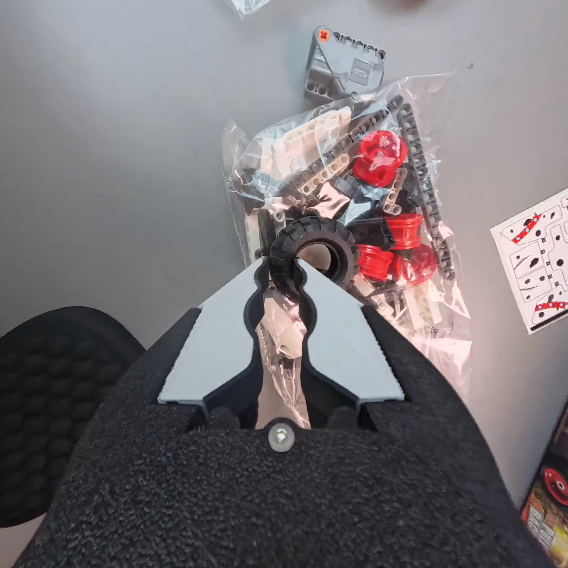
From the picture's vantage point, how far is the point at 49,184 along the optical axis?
0.168 metres

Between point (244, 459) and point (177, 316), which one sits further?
point (177, 316)

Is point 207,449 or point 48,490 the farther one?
point 48,490

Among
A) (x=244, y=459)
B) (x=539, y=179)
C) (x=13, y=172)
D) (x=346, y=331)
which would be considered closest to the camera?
(x=244, y=459)

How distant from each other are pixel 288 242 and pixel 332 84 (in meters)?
0.113

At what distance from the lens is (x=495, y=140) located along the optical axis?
0.189m

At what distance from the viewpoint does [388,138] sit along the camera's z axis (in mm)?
153

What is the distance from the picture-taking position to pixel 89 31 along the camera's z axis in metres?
0.157

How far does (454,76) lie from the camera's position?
7.06 inches

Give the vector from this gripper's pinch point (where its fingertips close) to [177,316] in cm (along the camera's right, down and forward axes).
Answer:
(-8.5, 4.0, 3.7)

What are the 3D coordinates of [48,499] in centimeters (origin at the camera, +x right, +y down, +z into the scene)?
(-18.0, 16.4, 18.2)

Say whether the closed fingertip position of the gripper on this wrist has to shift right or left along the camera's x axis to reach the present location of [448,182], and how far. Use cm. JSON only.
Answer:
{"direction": "right", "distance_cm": 13.2}

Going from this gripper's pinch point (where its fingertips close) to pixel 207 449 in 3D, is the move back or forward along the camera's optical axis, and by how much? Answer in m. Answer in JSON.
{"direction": "back", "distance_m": 0.103}

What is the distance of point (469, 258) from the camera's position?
0.663 feet

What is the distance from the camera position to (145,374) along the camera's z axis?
69 millimetres

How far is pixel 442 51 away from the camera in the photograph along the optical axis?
17.6 centimetres

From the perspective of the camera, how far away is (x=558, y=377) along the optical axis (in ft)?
0.743

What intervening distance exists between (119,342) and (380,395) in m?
0.185

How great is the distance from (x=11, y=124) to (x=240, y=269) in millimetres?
180

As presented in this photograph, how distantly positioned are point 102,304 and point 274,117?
191 mm

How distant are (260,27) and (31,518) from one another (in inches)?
15.77

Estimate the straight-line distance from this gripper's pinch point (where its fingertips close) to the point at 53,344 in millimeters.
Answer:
171

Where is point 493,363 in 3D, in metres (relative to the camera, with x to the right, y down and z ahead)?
(0.192, 0.073, 0.219)

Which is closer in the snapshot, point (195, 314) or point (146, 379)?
point (146, 379)

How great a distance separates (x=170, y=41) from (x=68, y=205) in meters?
0.133

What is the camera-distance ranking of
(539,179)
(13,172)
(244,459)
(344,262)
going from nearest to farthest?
(244,459)
(344,262)
(13,172)
(539,179)

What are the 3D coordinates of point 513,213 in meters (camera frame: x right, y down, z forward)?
(0.192, -0.059, 0.199)
